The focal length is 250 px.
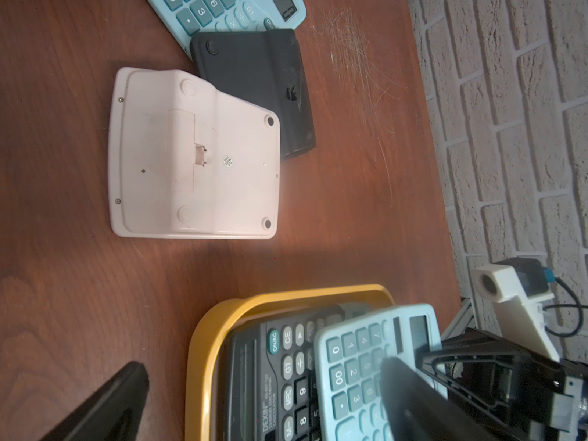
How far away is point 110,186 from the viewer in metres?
0.166

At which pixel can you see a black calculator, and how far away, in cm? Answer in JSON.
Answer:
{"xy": [262, 381], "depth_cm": 17.5}

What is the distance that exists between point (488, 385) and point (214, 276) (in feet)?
0.893

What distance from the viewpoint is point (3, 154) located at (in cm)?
13.4

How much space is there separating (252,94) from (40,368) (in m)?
0.255

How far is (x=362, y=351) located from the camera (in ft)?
0.724

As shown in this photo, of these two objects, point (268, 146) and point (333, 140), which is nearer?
point (268, 146)

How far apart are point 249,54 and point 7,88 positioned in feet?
0.599

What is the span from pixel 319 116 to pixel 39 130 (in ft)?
0.964

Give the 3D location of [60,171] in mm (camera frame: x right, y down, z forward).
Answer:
(-160, -32, 152)

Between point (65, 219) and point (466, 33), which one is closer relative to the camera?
point (65, 219)

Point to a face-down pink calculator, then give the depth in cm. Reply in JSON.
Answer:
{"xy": [193, 153], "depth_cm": 17.9}

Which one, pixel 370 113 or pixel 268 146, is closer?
pixel 268 146

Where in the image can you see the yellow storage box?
[209,324]

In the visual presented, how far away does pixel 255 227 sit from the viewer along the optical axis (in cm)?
22.6

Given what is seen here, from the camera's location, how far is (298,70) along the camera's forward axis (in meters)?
0.265

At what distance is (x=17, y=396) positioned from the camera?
12.6 cm

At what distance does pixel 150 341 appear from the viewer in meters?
0.178

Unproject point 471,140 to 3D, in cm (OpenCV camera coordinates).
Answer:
(39.4, -16.7, 61.4)

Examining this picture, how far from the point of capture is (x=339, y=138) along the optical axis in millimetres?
374
